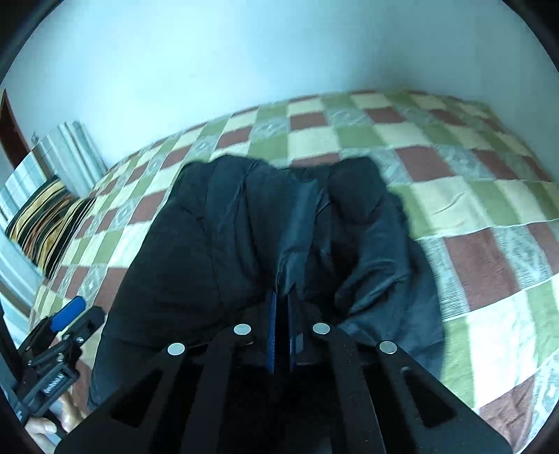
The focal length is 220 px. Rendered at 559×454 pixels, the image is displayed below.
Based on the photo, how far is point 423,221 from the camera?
224 millimetres

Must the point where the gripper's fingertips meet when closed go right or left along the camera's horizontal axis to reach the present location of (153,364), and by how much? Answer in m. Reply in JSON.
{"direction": "left", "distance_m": 0.045}

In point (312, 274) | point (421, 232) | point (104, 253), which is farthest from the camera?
point (104, 253)

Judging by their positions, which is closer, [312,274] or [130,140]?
[312,274]

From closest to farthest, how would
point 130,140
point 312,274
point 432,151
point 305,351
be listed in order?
point 305,351, point 312,274, point 432,151, point 130,140

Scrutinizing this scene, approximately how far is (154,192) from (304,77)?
57.8 centimetres

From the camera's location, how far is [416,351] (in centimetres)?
11.9

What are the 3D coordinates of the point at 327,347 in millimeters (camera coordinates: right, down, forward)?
(16, 41, 69)

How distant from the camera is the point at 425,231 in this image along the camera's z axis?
0.710ft

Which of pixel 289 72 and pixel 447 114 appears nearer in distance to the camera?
pixel 447 114

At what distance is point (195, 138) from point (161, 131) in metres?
0.28

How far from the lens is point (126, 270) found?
0.974 feet

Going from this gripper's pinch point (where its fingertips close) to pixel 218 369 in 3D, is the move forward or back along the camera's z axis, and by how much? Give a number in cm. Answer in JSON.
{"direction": "back", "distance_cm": 7.5}

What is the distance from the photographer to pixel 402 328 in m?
0.12

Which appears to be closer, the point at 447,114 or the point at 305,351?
the point at 305,351

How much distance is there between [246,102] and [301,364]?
0.78m

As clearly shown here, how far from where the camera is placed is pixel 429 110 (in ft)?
1.32

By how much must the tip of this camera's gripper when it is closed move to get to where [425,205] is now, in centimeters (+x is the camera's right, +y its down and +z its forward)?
(18.7, -7.4, 10.9)

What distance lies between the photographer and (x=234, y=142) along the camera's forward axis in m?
0.47

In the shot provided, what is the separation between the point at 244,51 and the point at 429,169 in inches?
25.29

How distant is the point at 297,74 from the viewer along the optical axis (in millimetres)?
565

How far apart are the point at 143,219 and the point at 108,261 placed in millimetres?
118

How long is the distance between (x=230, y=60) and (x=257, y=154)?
0.45 metres

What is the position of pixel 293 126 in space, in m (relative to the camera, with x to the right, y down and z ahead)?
(0.026, -0.242, 0.445)

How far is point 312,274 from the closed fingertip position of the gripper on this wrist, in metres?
0.04

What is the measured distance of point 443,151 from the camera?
11.52 inches

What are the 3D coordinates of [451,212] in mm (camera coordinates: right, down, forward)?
(222, -28, 219)
